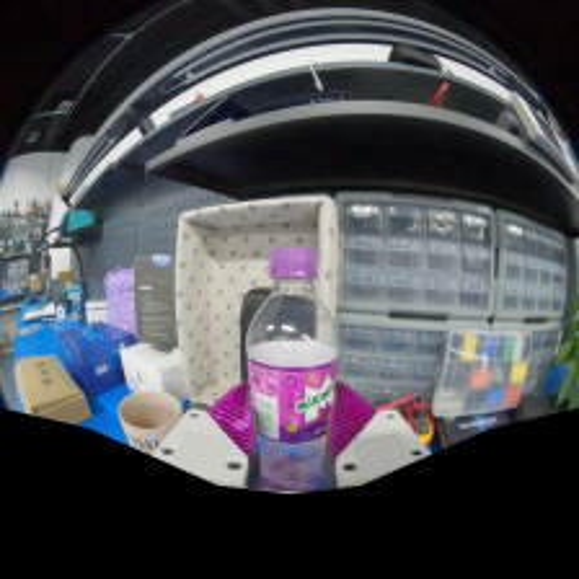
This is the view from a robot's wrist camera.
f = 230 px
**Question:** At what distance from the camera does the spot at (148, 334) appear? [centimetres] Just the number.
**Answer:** 40.9

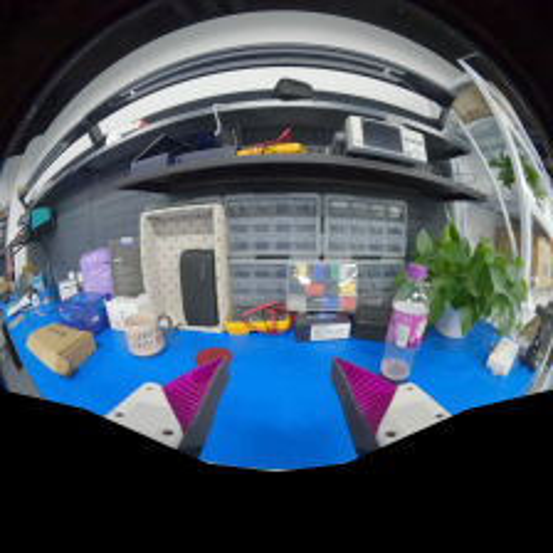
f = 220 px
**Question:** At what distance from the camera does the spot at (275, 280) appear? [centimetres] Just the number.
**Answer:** 63.7

